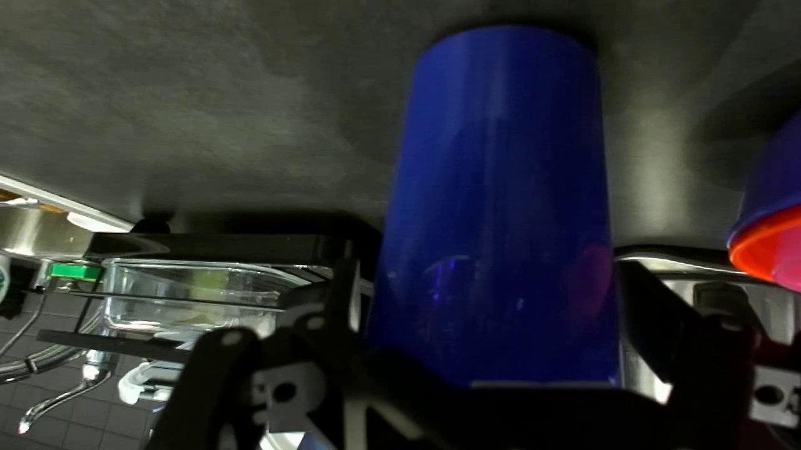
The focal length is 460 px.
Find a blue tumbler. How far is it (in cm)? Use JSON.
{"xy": [496, 300], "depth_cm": 11.2}
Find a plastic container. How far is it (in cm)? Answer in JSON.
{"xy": [238, 289], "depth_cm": 34.9}
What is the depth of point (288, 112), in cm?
21.2
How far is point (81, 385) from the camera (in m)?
0.69
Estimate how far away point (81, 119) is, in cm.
24.6
